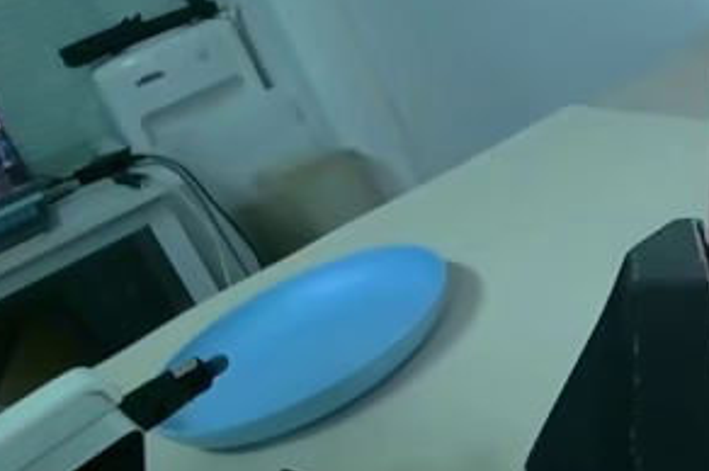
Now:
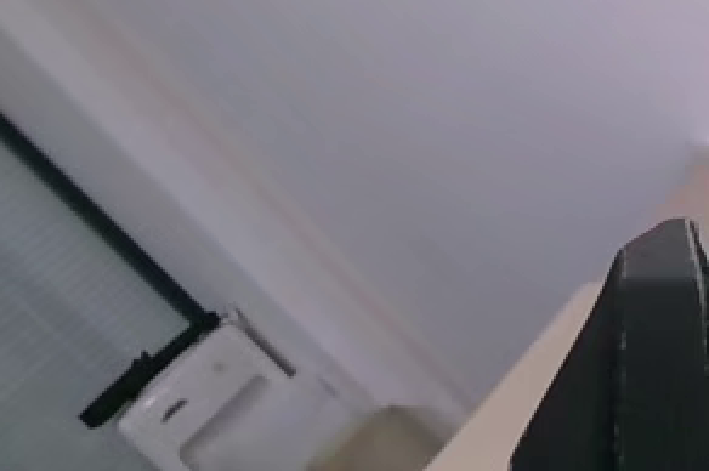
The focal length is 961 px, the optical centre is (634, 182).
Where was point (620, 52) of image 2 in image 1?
out of view
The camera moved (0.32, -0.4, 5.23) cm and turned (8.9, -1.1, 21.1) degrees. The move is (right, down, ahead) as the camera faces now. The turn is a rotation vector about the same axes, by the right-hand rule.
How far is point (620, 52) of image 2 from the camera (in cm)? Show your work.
In image 1: out of view, so can't triangulate
Depth by eye ≈ 89.4 cm
